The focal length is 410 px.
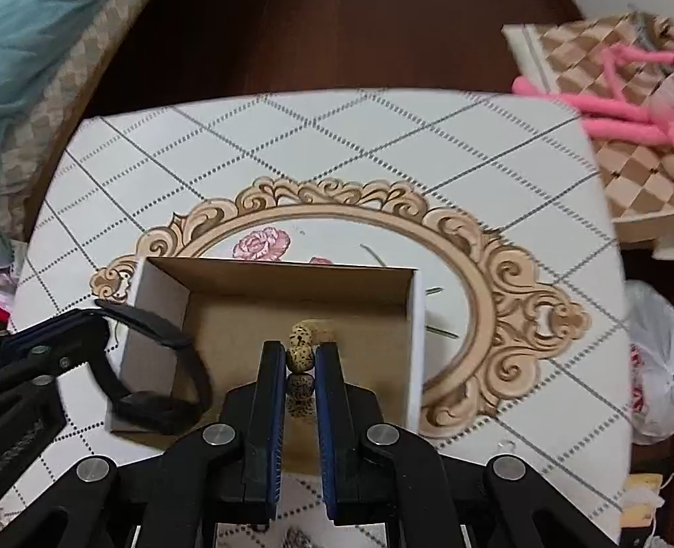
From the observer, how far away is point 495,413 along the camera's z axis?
0.257 metres

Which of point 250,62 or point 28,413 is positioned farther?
point 250,62

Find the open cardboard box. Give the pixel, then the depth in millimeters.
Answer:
(274,322), 295 millimeters

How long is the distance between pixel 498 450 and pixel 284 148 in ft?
0.981

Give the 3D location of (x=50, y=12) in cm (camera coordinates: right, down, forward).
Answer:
(-42.4, -39.3, 40.9)

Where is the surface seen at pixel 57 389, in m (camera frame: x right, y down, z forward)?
(-0.091, 0.040, 0.109)

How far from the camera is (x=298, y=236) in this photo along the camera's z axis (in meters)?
0.320

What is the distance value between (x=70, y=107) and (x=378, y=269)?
1.869 ft

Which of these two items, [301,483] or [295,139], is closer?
[301,483]

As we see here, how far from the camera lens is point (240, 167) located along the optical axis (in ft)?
1.146

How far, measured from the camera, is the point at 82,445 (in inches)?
10.88

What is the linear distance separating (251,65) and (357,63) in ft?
0.976

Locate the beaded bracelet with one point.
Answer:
(302, 343)

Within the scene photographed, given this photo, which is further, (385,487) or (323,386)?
(323,386)

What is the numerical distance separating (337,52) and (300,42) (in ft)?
0.406

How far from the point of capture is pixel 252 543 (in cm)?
24.3

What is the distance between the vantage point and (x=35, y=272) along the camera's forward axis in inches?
13.41

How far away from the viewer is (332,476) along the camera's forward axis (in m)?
0.073

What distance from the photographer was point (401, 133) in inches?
13.46
